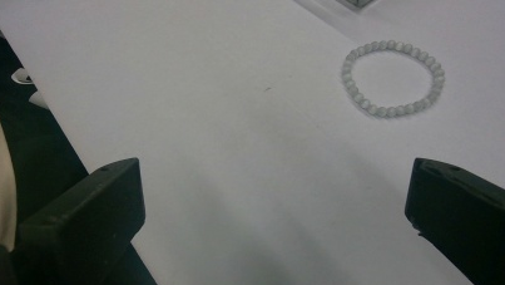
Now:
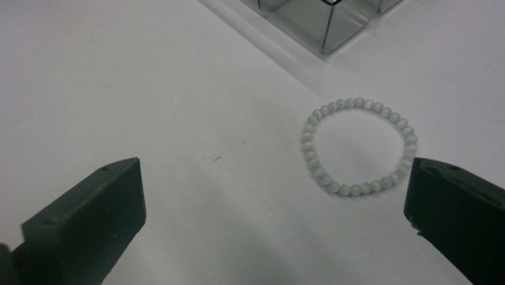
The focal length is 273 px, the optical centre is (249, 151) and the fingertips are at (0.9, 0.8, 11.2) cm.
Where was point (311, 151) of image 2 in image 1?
[351, 82]
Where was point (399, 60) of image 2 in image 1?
[425, 11]
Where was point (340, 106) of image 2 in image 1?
[374, 47]
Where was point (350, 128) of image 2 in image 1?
[383, 65]
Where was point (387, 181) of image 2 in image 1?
[420, 104]
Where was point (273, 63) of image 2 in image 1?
[312, 14]
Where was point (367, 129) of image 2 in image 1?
[399, 66]
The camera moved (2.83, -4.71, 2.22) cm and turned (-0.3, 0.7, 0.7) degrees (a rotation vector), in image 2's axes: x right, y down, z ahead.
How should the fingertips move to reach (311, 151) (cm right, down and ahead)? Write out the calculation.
In image 1: (351, 82)
Lens distortion: small
With the camera's turn undone = (351, 82) rotated by (0.3, -0.7, -0.7) degrees = (346, 80)
Disparity in y = 80 - 151 = -71 px
Pixels from centre = 80 - 151 = -71 px
Depth = (focal length * move down - pixels from centre * move ahead) / disparity = (273 * (-4.71) - (-71) * 2.22) / (-71) = (-1285.83 - (-157.62)) / (-71) = -1128.21 / (-71) = 15.9 cm
Right of the camera = (x - centre x) * depth / focal length = (311 - 249) * 15.9 / 273 = 3.6 cm
Down from the camera = (y - centre y) * depth / focal length = (151 - 151) * 15.9 / 273 = 0.0 cm
Offset = (right, down, depth) - fingertips = (3.6, 0.0, 15.9) - (0.9, 0.8, 11.2) = (2.7, -0.8, 4.7) cm
If I closed now, would that point be between the fingertips? no
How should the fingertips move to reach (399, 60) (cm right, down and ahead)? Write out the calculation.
In image 1: (425, 11)
Lens distortion: small
With the camera's turn undone = (425, 11) rotated by (0.3, -0.7, -0.7) degrees = (419, 8)
Disparity in y = 8 - 60 = -52 px
Pixels from centre = 8 - 151 = -143 px
Depth = (focal length * move down - pixels from centre * move ahead) / disparity = (273 * (-4.71) - (-143) * 2.22) / (-52) = (-1285.83 - (-317.46)) / (-52) = -968.37 / (-52) = 18.6 cm
Right of the camera = (x - centre x) * depth / focal length = (399 - 249) * 18.6 / 273 = 10.2 cm
Down from the camera = (y - centre y) * depth / focal length = (60 - 151) * 18.6 / 273 = -6.2 cm
Offset = (right, down, depth) - fingertips = (10.2, -6.2, 18.6) - (0.9, 0.8, 11.2) = (9.3, -7.0, 7.4) cm
If I closed now, would that point be between the fingertips? no
